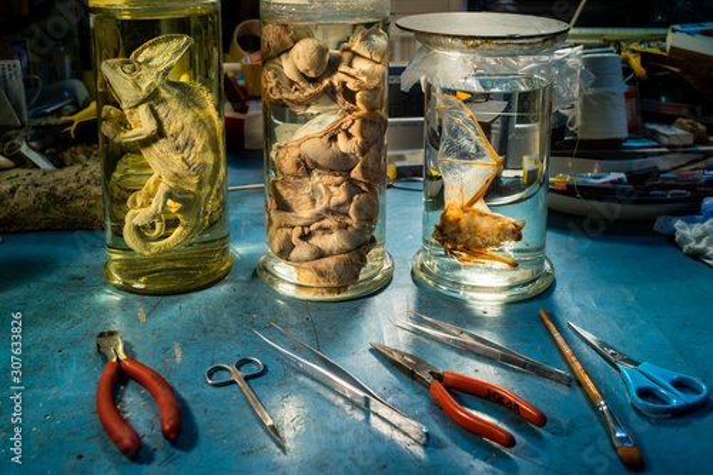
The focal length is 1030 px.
**How far into the scene is the chameleon specimen, counting from the camera? In cm, please. Format: JSON**
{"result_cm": 86.4}

**Which is farther from the spot the photo was taken from, the forceps at pixel (348, 387) or the glass beaker at pixel (486, 156)? Format: JSON**
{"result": "glass beaker"}

**Is the metal tweezers at pixel (486, 348) more distant from the camera than 200cm? Format: JSON**
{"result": false}

**How far is the jar lid at pixel (485, 32) from me, looking through this camera? In cm, please. Format: JSON**
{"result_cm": 82.3}

